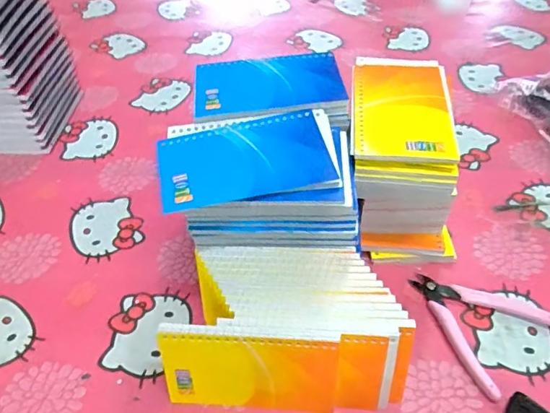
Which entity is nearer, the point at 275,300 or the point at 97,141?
the point at 275,300

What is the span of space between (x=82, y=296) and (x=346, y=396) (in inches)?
10.24

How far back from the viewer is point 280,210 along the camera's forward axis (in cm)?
36.2

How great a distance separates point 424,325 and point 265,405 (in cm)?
15.5

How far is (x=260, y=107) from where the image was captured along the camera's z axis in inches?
16.24

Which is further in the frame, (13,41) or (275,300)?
(13,41)

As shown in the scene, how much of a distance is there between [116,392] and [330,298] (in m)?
0.194

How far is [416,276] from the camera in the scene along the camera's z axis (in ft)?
1.490

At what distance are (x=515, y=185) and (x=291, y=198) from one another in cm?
31.5

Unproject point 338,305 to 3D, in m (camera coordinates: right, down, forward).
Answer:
(0.047, 0.074, 0.356)

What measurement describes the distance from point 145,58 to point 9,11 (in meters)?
0.253

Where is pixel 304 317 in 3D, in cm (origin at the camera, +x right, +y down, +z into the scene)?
(2.2, 8.2, 35.2)

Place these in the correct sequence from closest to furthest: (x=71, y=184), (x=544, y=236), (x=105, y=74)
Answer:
(x=544, y=236) → (x=71, y=184) → (x=105, y=74)

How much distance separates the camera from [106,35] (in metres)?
0.800

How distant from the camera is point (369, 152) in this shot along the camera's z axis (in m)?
0.381

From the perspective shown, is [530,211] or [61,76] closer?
[530,211]

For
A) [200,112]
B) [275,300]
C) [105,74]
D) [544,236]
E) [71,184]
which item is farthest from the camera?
[105,74]

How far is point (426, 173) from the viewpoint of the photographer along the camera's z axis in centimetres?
38.3

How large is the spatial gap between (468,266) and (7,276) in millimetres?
454

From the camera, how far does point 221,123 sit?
1.309 ft

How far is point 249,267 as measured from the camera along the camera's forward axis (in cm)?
37.8

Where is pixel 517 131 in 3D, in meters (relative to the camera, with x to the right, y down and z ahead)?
(0.306, -0.094, 0.602)

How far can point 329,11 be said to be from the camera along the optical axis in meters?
0.843
